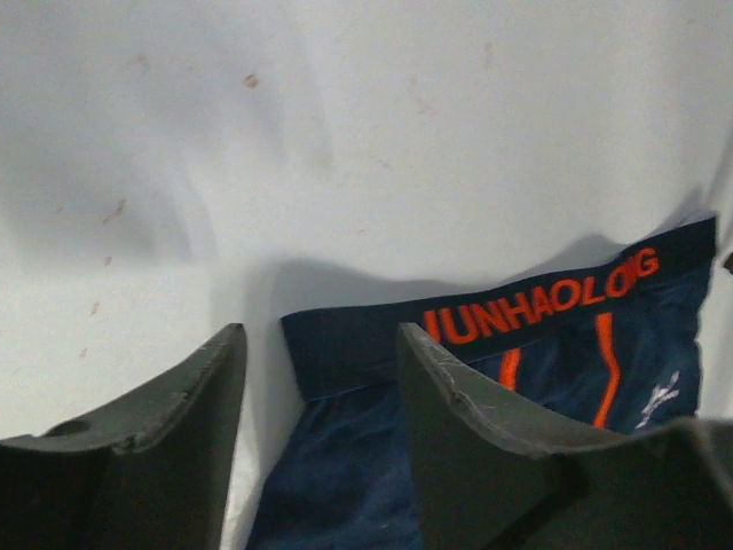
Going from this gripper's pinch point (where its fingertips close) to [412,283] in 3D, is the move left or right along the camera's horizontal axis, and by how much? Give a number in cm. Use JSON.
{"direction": "right", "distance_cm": 3.3}

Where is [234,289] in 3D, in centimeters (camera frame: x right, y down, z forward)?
(-4.6, 0.5, 16.9)

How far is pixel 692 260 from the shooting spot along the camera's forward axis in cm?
33.2

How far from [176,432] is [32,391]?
3.76 inches

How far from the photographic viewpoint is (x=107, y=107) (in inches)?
5.26

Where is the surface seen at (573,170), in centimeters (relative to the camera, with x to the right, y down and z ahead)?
(10.4, -5.3, 25.8)

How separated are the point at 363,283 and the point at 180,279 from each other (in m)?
0.073

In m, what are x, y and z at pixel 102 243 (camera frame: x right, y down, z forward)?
(-0.079, -0.009, 0.141)

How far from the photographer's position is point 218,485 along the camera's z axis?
105mm

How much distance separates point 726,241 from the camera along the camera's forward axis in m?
0.378

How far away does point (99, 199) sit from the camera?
0.138 metres

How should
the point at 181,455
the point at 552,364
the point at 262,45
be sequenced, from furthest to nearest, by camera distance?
the point at 552,364 → the point at 262,45 → the point at 181,455

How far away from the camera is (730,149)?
345 millimetres

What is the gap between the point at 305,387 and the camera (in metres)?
0.191

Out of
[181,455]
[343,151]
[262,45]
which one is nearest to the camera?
[181,455]

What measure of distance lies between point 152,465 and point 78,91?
0.365ft

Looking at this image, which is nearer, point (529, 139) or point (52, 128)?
point (52, 128)

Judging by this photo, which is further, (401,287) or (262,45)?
(401,287)

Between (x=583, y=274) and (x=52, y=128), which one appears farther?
(x=583, y=274)

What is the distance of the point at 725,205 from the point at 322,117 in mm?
328

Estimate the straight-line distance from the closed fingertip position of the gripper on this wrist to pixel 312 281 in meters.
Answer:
0.042

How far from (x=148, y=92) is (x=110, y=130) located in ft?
0.051

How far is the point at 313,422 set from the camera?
195 mm

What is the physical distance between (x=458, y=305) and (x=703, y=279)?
0.706 ft

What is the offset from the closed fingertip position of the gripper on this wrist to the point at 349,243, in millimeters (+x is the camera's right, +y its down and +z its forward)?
(7, -31, 43)

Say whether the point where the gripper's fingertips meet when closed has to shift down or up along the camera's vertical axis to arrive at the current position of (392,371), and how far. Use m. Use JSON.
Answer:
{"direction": "down", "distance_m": 0.021}

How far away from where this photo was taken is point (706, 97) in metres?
0.312
